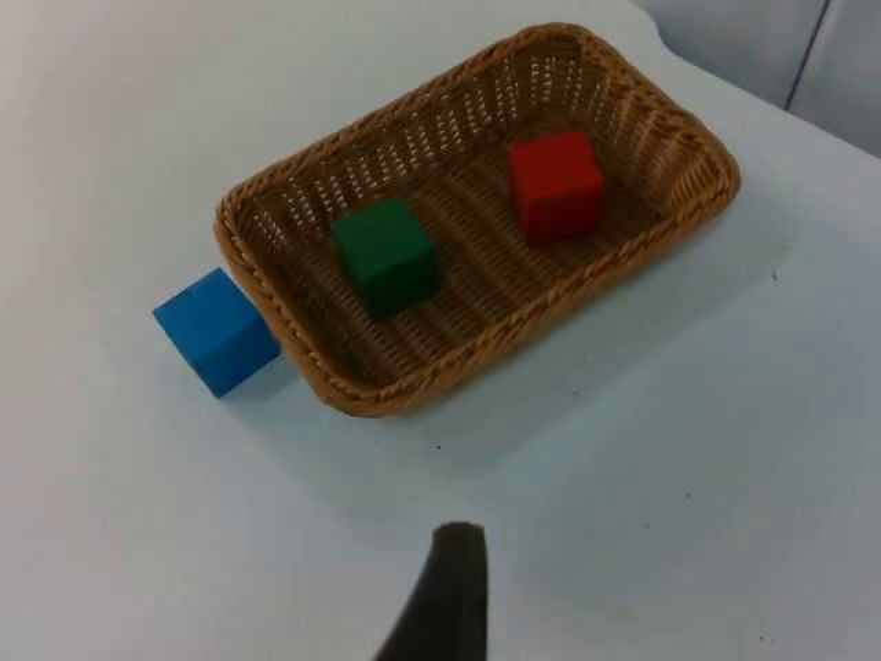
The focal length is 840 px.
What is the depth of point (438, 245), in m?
0.567
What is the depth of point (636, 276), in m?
0.557
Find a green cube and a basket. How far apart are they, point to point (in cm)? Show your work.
Green cube: at (387, 251), depth ≈ 50.4 cm
Basket: at (432, 150), depth ≈ 58.8 cm
Gap across the image ≈ 8.5 cm
Depth gap = 58.8 - 50.4 = 8.4 cm
Straight-line distance = √(gap across the image² + depth gap²) = √(8.5² + 8.4²) = 12.0 cm
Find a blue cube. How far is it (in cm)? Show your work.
Pixel: (218, 331)
Edges: (187, 289), (250, 375)
Apparent size = √((250 - 187)² + (375 - 289)²) = 107 px
Real size ≈ 6.5 cm
Distance from the camera = focal length × real size / apparent size = 840 × 6.5 / 107 = 51.0 cm
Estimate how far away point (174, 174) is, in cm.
63.0
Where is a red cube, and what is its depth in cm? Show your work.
Pixel: (558, 182)
Edges: (545, 137), (571, 237)
Apparent size = √((571 - 545)² + (237 - 137)²) = 103 px
Real size ≈ 6.6 cm
Distance from the camera = focal length × real size / apparent size = 840 × 6.6 / 103 = 53.8 cm
